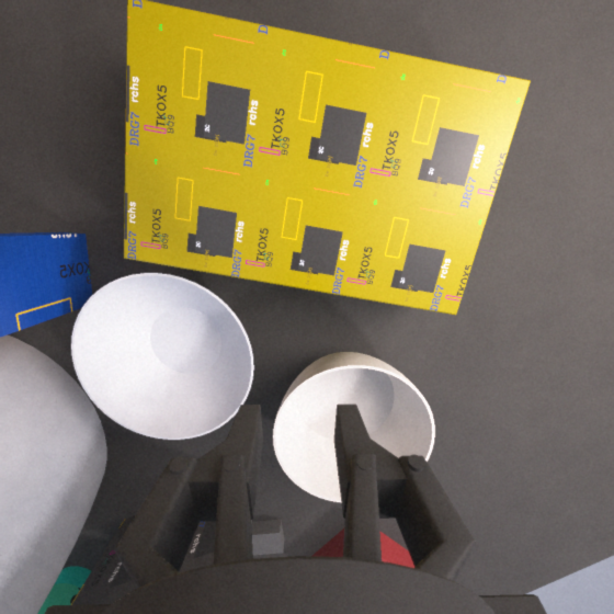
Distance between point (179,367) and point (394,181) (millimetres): 204
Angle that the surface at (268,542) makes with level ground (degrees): 0
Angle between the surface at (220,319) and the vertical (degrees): 46
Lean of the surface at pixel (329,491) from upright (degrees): 5
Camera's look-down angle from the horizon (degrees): 75
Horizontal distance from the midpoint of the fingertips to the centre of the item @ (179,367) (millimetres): 93
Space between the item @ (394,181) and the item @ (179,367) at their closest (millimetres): 8
